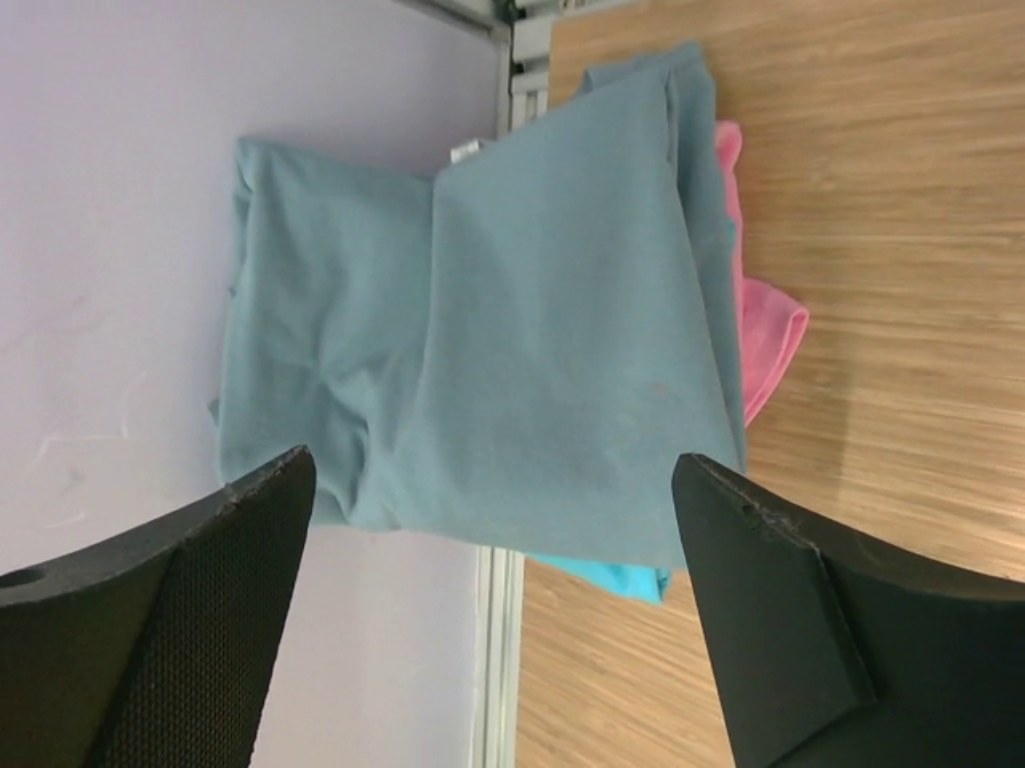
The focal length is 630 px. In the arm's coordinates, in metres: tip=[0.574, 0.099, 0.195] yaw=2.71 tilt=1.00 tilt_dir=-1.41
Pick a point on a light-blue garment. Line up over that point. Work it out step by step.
Light-blue garment: pixel (492, 343)
Where the gripper would land: (691, 413)
Offset right in the picture: about -0.082 m
Offset up in the picture: about 0.024 m
Picture right, in the arm's axes = (cos(yaw), sin(yaw)) = (cos(2.71), sin(2.71)) = (-0.908, 0.418)
Picture up, in the arm's axes = (-sin(yaw), cos(yaw)) = (-0.418, -0.908)
Move = offset right * picture right + offset up * picture up = -0.082 * (-0.908, 0.418) + 0.024 * (-0.418, -0.908) = (0.064, -0.056) m
New position = tip + move = (0.574, 0.099) + (0.064, -0.056) = (0.638, 0.043) m
Distance to move = sqrt(0.064^2 + (-0.056)^2) = 0.085 m
Already lined up (within 0.02 m)? 0.085 >= 0.02, so no
